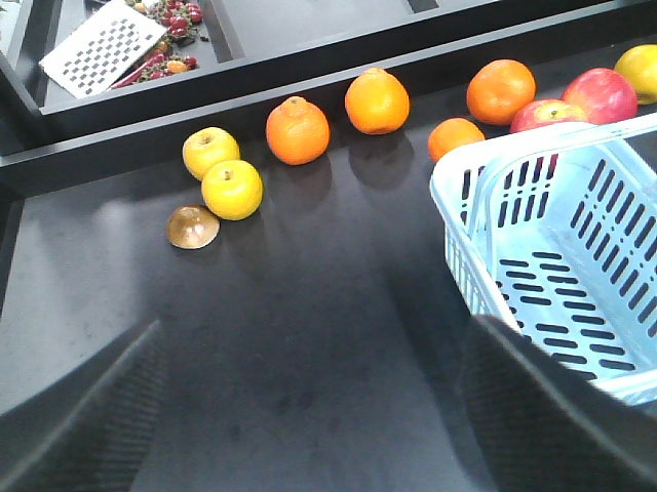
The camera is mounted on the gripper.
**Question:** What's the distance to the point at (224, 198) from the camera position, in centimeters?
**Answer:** 65.8 cm

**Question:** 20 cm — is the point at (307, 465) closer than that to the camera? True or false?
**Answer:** false

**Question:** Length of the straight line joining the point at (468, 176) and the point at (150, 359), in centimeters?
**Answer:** 60.8 cm

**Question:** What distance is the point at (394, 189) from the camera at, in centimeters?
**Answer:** 70.4 cm

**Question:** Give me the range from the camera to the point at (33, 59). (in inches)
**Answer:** 39.0 in

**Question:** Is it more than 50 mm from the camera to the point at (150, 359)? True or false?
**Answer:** true

